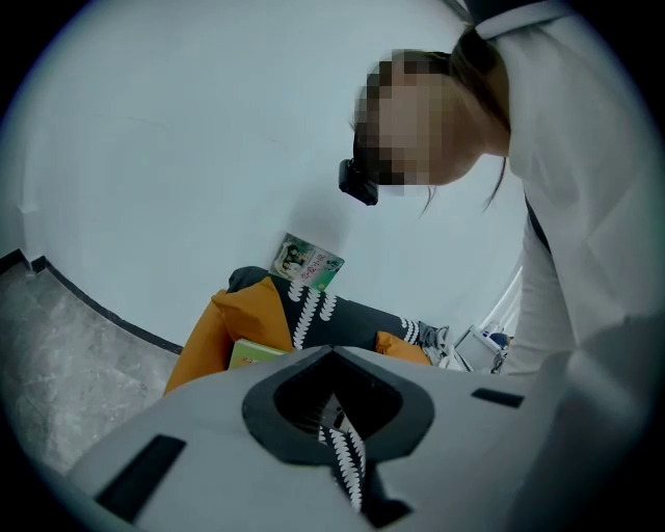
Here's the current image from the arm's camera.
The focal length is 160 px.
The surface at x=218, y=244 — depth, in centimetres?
The surface at x=218, y=244 sits about 42.1 centimeters away.
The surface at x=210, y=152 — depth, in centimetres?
The surface at x=210, y=152 sits about 30.8 centimeters away.
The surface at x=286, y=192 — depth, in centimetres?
The surface at x=286, y=192 sits about 41.6 centimeters away.
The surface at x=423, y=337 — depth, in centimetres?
The surface at x=423, y=337 sits about 78.4 centimeters away.
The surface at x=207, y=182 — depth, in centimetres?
The surface at x=207, y=182 sits about 34.0 centimeters away.
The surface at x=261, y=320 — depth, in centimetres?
The surface at x=261, y=320 sits about 33.0 centimeters away.
